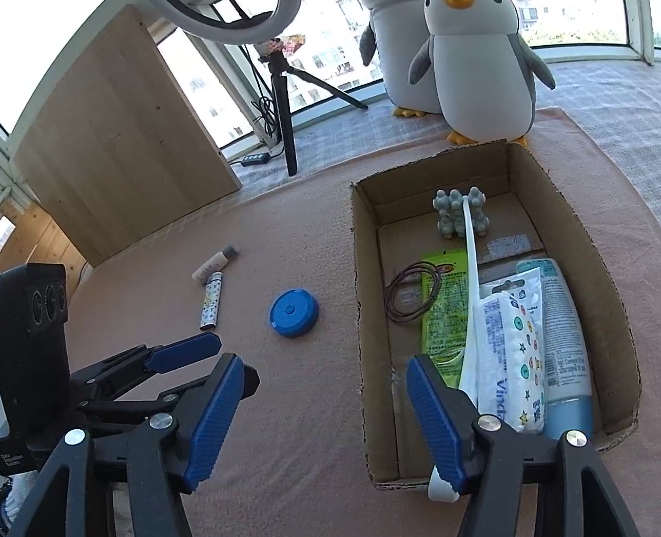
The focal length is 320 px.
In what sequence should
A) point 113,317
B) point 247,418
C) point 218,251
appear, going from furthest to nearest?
1. point 113,317
2. point 218,251
3. point 247,418

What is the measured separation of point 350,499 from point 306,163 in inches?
17.86

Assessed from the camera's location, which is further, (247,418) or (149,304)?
(149,304)

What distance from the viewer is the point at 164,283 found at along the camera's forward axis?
0.47 metres

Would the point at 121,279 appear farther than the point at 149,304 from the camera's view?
Yes

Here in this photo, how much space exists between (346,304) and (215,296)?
17.4 cm

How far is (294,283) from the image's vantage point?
34.3 centimetres

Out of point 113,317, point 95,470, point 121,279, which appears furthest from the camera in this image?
point 121,279

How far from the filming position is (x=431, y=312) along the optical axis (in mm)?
236

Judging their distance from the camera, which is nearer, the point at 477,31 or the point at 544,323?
the point at 544,323

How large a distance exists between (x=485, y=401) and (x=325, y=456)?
0.15m

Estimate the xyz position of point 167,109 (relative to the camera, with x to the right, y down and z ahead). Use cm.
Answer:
(-27.0, -26.8, 43.1)

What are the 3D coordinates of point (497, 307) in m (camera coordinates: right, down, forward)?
(0.087, 0.020, 0.148)

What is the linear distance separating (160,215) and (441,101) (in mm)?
553

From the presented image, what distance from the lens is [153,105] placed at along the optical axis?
42.4 centimetres

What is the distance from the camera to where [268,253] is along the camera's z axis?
0.39 m

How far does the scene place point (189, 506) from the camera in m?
0.23

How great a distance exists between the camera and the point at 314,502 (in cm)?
19.8

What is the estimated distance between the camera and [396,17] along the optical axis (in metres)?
0.32

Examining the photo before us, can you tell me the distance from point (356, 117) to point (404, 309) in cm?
39.7

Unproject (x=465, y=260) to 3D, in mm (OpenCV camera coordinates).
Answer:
(115, -7, 252)

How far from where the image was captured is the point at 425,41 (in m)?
0.33

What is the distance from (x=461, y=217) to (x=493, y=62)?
6.96 inches
